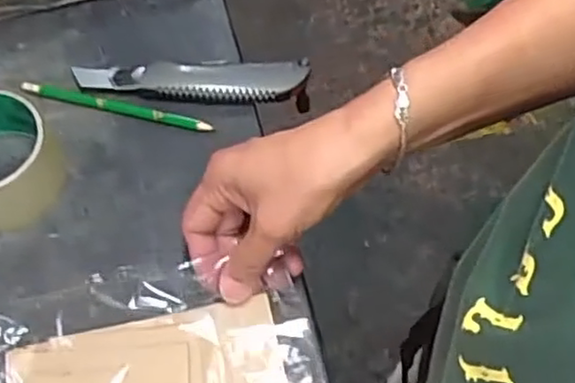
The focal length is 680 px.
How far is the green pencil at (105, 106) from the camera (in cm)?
51.4
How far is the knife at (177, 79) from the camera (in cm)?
52.3
